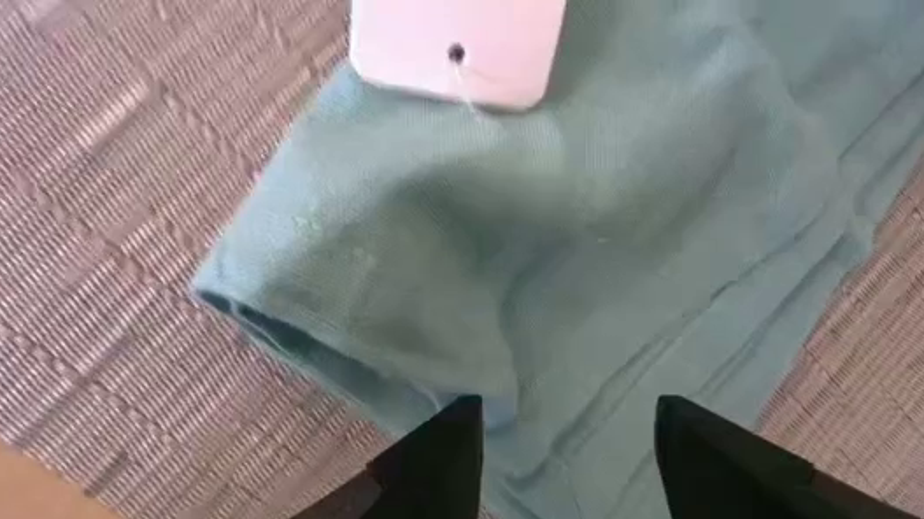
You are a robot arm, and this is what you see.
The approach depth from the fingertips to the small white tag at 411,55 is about 2.7cm.
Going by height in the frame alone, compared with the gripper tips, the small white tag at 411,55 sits higher.
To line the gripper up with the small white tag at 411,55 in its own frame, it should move 3.2cm left and 6.7cm up.
